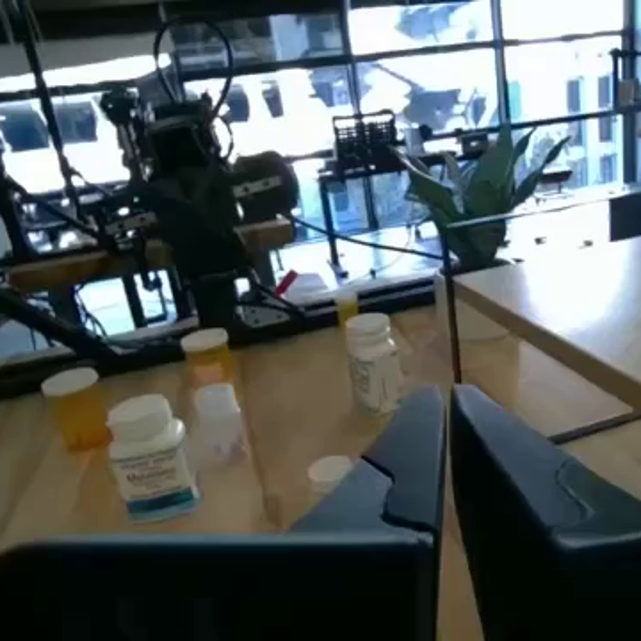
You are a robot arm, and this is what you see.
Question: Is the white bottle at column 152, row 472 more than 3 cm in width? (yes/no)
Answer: yes

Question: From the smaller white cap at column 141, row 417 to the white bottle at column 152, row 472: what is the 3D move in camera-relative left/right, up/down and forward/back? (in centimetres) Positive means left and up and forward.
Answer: -0.5, -3.9, 0.4

